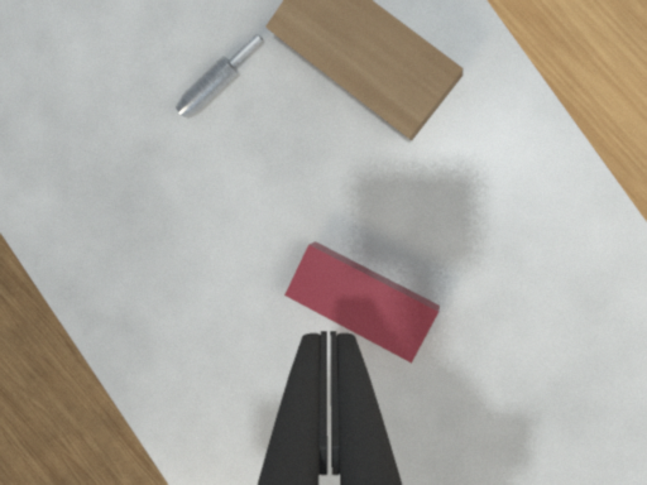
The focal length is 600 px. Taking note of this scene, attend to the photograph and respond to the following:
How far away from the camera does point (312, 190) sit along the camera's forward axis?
26.9 cm

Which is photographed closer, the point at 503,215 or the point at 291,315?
the point at 503,215

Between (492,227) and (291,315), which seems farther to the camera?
(291,315)

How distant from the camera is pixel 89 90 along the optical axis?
28.7 cm

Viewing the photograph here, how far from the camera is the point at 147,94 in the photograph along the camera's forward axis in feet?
0.922

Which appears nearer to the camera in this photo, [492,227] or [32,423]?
[492,227]

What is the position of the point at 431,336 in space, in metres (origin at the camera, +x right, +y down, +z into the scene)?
(0.048, 0.041, 0.264)

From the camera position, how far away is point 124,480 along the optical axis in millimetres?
1041

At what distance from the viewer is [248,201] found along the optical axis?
0.276m

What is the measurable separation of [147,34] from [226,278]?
0.390 feet

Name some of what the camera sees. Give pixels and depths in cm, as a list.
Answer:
- block [363,301]: 25.5 cm
- plug [214,80]: 26.3 cm

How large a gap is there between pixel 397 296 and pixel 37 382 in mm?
995

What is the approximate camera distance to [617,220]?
0.243 metres

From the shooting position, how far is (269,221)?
0.274 m

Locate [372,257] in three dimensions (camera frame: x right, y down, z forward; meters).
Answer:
(0.022, 0.006, 0.266)

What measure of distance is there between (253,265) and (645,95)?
179 mm

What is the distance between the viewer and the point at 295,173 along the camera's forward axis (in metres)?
0.270

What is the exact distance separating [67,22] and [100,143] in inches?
2.33
